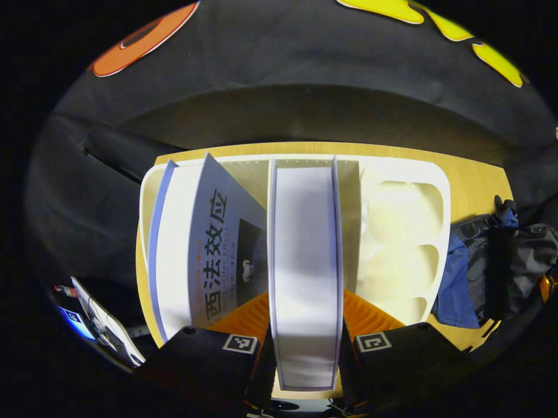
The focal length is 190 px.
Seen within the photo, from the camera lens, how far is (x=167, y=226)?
0.306 ft

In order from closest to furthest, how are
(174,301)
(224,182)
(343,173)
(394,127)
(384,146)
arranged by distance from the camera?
(174,301), (224,182), (343,173), (394,127), (384,146)

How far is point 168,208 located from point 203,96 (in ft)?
0.83

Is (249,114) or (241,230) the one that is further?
(249,114)

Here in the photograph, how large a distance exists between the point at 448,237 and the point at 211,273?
20.8 centimetres

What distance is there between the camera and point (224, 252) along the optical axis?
126mm

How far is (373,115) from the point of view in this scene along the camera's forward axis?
0.808ft

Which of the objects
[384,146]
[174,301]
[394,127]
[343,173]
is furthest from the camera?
[384,146]

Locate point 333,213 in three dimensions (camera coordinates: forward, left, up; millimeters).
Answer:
(100, -31, -3)

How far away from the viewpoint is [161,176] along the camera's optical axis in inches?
7.22

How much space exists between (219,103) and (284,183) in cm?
25.6

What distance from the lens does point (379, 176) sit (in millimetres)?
138

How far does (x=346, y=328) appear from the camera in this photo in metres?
0.08

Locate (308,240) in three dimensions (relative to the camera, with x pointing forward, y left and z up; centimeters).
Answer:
(9.8, -1.6, -1.9)

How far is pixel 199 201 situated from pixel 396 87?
294mm

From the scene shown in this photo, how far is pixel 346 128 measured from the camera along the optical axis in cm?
30.3

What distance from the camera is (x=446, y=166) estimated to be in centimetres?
30.4

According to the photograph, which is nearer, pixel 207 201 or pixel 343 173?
pixel 207 201

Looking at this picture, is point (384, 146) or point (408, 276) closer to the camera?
point (408, 276)

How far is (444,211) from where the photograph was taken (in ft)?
0.40

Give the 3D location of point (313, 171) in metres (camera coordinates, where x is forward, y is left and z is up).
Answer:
(0.109, -0.021, 0.026)

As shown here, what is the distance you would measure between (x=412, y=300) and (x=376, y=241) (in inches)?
3.74

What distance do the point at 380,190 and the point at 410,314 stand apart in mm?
162
